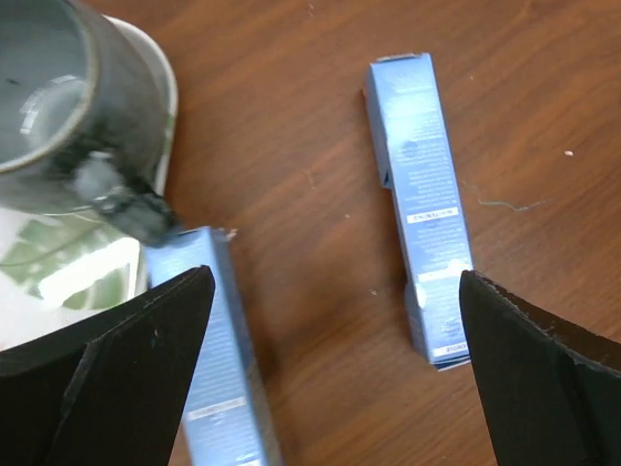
Query: If the gripper and the mug were listed in the camera's left-to-right order, would the mug come first?
Result: yes
Query: Pushing the mug rightward: does that bring it nearer the image centre?
Result: yes
Query: Counting pixel columns from the left edge, does the box at pixel (x=414, y=159) come after the middle column?
Result: yes
